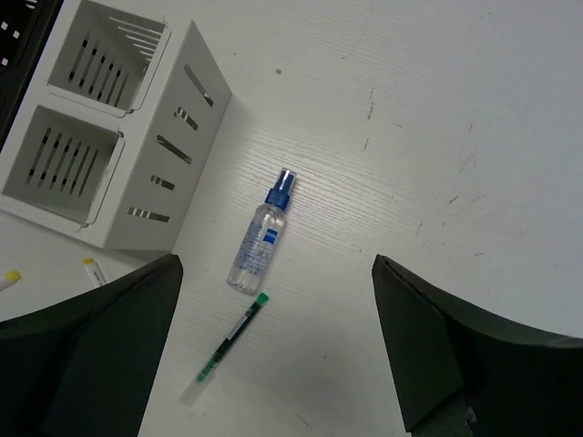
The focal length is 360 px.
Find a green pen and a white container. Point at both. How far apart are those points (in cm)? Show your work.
Green pen: pixel (205, 375), depth ≈ 36.7 cm
White container: pixel (64, 177), depth ≈ 32.4 cm
Gap across the image ≈ 23.2 cm
Depth gap = 36.7 − 32.4 = 4.3 cm
Total distance = √(gap across the image² + depth gap²) = √(23.2² + 4.3²) = 23.6 cm
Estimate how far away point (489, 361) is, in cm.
6.3
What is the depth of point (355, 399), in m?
0.35
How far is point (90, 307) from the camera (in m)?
0.09
